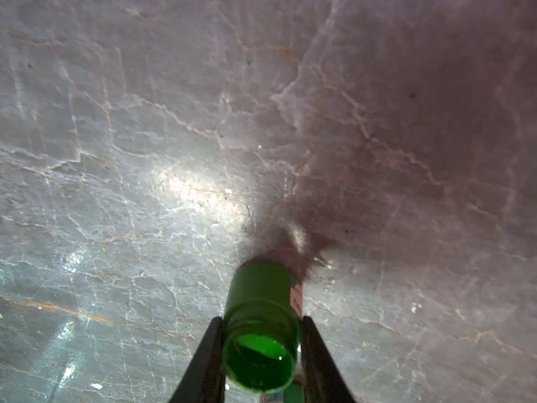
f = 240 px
- width (the green paint jar at 262,319): 0.028 metres
- viewer distance to the green paint jar at 262,319: 0.083 metres
